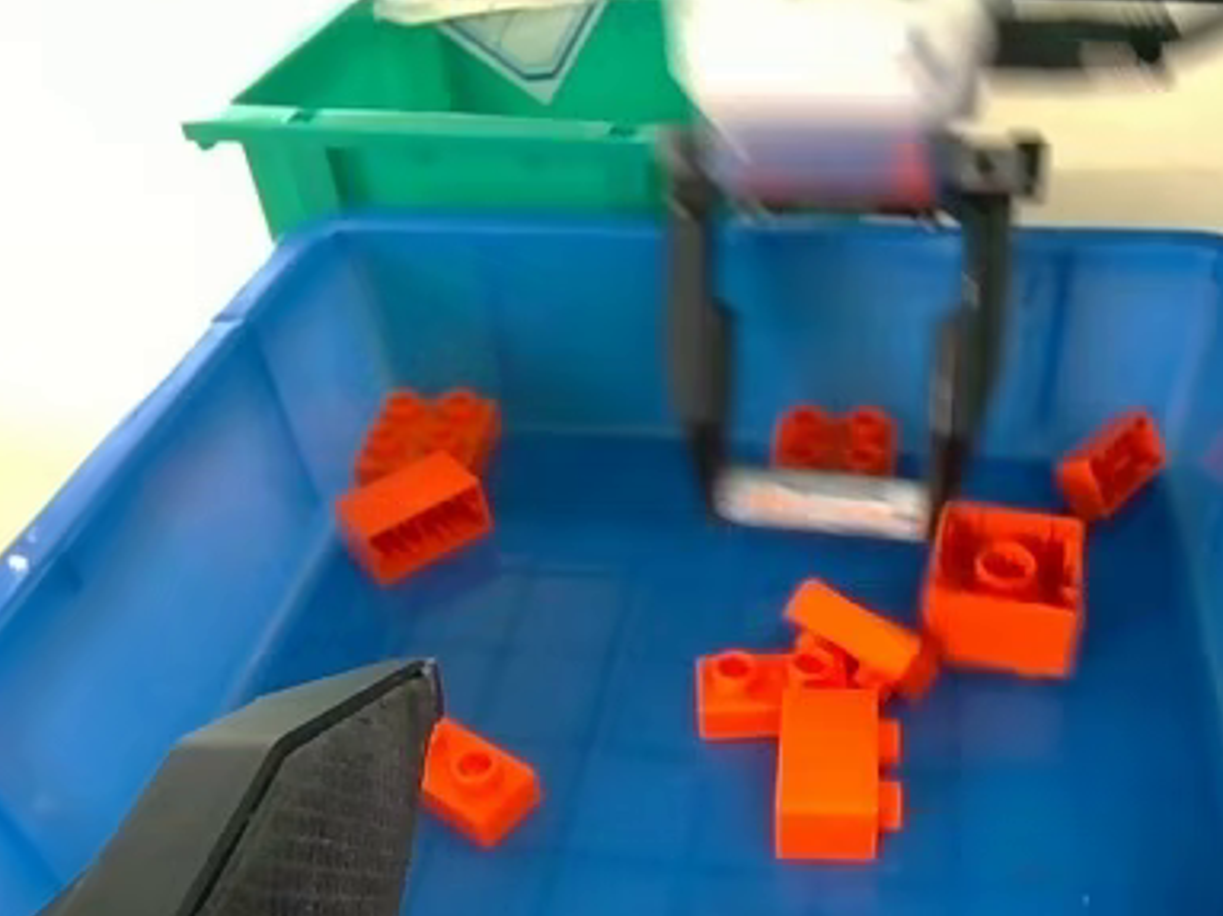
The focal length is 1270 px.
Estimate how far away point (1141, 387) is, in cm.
30.6
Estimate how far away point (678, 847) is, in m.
0.234
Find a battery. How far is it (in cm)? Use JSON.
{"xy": [822, 505], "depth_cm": 28.1}
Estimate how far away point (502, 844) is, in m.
0.236
